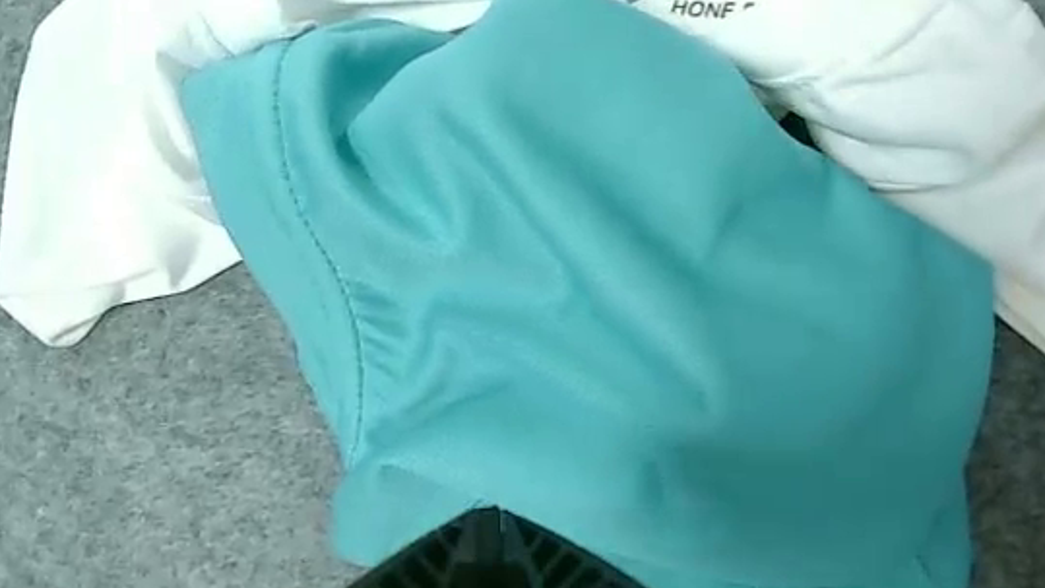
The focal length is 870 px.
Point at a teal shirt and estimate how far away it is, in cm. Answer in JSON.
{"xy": [582, 301], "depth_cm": 17.5}
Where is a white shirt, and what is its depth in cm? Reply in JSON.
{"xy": [888, 30], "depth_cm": 18.2}
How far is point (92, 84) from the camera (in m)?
0.218
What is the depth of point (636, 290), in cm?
16.9
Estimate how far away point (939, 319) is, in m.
0.198
